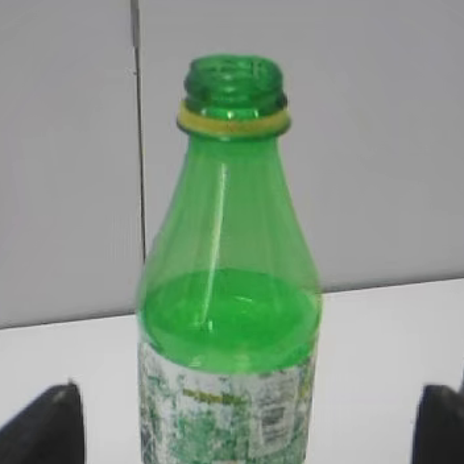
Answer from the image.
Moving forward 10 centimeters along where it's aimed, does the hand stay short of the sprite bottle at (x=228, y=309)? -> no
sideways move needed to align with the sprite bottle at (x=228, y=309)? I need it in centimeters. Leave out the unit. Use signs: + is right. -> -0.5
